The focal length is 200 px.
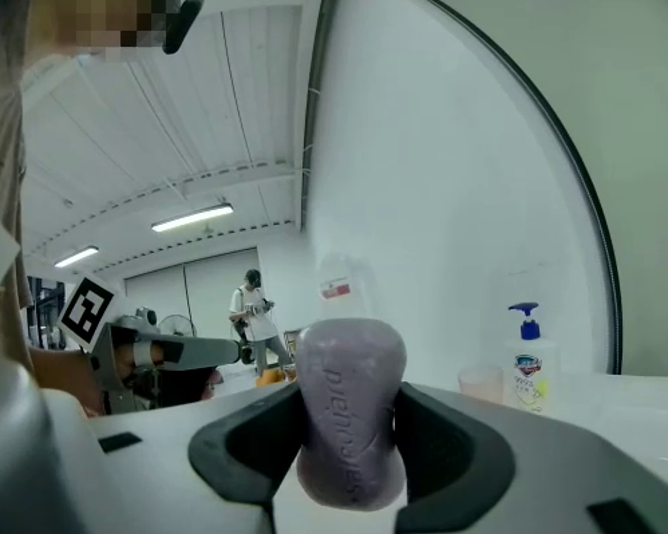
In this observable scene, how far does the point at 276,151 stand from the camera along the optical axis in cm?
240.7

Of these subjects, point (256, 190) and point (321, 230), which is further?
point (256, 190)

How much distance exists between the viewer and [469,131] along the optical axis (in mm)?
352

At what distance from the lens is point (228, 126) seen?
181.6cm

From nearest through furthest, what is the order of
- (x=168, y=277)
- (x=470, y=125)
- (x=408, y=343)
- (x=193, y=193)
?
1. (x=470, y=125)
2. (x=408, y=343)
3. (x=193, y=193)
4. (x=168, y=277)

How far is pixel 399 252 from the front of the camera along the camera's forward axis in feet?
2.539

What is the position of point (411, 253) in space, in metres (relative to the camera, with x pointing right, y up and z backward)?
(0.276, 0.050, -0.689)

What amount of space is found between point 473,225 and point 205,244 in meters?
5.184

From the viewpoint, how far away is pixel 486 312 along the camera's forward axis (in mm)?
393

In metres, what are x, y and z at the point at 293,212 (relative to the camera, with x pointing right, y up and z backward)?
(-0.858, 1.169, -4.247)

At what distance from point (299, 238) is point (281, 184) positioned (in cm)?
168.5

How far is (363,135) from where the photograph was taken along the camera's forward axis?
888mm

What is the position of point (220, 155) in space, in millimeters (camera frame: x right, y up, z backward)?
(-1400, 1365, -2186)

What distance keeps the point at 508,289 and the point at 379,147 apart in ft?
2.343

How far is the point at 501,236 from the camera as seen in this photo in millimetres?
334

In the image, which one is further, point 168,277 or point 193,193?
point 168,277

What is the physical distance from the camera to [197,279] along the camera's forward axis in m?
4.283

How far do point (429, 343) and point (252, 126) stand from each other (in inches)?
99.29

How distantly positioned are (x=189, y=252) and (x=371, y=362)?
5426 millimetres

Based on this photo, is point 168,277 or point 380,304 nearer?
point 380,304

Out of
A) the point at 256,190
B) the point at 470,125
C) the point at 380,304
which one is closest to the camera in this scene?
the point at 470,125

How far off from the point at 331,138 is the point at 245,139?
1283 millimetres

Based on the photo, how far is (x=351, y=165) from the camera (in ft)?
3.671
